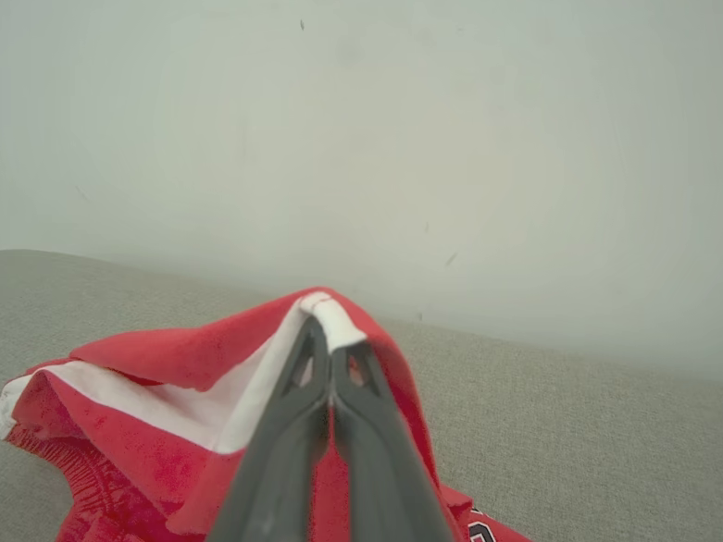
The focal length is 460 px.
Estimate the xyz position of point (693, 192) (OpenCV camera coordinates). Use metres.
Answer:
(0.300, -0.071, 0.415)

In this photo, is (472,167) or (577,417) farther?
(472,167)

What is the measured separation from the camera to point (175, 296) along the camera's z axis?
1.446 ft

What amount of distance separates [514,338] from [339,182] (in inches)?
10.75

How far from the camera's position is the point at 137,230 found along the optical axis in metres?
0.655

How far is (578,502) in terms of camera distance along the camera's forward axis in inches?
9.92

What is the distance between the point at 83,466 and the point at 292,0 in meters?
0.438

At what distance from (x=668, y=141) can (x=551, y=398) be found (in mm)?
256

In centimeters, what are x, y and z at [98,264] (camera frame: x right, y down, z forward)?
(-30.5, -0.7, 51.6)

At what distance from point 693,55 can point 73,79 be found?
67.9cm

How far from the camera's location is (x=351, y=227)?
54.3cm

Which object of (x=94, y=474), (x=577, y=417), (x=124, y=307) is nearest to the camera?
(x=94, y=474)

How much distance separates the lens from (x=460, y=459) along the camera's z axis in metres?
0.275

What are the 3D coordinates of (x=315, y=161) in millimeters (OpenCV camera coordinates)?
(-53, -125, 519)

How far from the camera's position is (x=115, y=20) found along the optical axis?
1.702ft

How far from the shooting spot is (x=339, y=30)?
448 millimetres

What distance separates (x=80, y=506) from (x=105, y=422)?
6.2 cm

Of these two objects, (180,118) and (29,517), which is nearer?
(29,517)

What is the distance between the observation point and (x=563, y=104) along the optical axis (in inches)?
16.43

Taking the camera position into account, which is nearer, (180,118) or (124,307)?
(124,307)

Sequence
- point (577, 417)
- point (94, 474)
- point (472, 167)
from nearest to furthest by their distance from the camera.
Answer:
1. point (94, 474)
2. point (577, 417)
3. point (472, 167)

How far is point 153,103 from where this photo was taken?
55.1 centimetres

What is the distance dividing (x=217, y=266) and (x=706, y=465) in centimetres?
56.2
